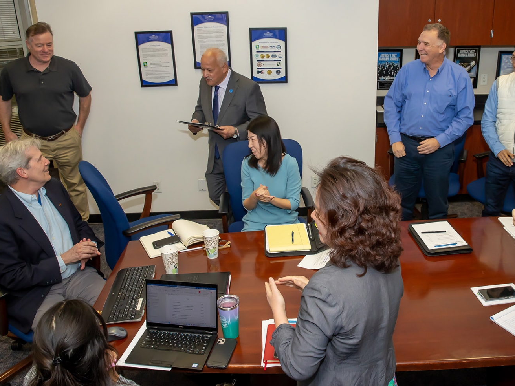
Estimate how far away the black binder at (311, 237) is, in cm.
217.0
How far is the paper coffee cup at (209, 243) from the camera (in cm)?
209.2
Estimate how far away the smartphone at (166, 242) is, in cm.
225.4
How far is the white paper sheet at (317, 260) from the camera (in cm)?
207.0
